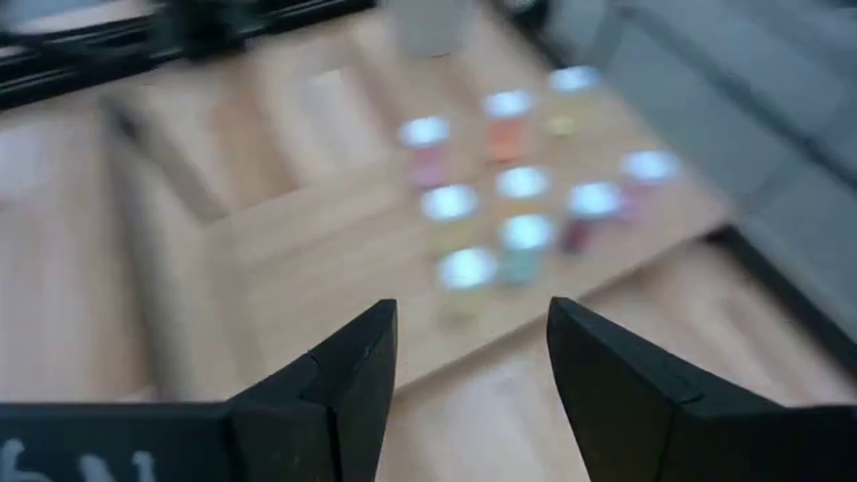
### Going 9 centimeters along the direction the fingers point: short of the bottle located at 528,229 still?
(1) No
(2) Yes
(2) Yes

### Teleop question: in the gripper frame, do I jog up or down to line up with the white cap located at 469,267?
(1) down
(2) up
(1) down

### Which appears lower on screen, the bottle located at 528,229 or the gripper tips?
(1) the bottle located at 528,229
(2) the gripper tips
(2) the gripper tips

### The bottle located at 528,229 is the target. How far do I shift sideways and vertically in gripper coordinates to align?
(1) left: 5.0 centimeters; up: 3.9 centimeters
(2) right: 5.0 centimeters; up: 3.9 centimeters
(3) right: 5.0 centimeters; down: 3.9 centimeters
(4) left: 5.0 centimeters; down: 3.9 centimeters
(3) right: 5.0 centimeters; down: 3.9 centimeters

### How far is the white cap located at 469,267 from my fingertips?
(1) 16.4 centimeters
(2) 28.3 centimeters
(1) 16.4 centimeters

